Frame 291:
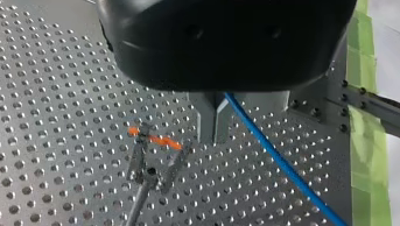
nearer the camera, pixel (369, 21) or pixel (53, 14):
pixel (53, 14)
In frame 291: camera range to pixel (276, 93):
0.49 metres
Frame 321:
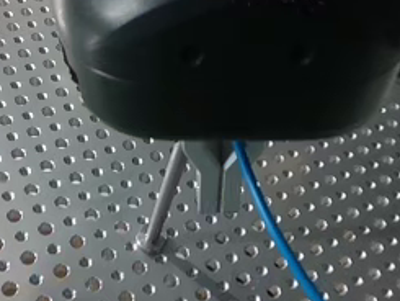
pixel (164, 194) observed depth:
0.25 metres
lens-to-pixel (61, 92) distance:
0.36 metres
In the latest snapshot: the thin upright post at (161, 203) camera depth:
0.26 metres
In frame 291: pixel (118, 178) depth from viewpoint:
0.35 metres
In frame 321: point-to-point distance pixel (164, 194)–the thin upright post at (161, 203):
0.01 metres
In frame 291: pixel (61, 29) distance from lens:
0.45 metres
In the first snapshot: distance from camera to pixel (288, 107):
0.48 metres
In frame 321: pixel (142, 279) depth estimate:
0.28 metres
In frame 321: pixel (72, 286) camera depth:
0.27 metres
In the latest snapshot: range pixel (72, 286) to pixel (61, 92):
0.15 metres
